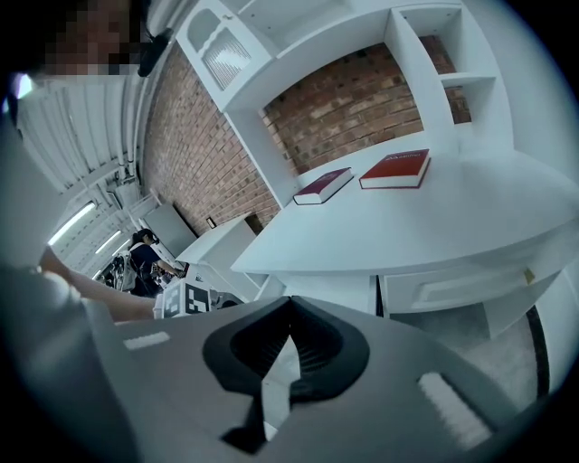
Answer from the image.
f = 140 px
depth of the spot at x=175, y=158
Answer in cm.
~117.0 cm.
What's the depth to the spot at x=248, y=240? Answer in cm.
~110.7 cm.
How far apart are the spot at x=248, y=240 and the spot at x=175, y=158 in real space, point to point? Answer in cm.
~129.9 cm.
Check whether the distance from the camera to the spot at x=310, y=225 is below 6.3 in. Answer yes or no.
No.
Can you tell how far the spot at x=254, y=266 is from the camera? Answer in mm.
~334 mm.
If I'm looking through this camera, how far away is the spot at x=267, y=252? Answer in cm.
~36.2 cm.
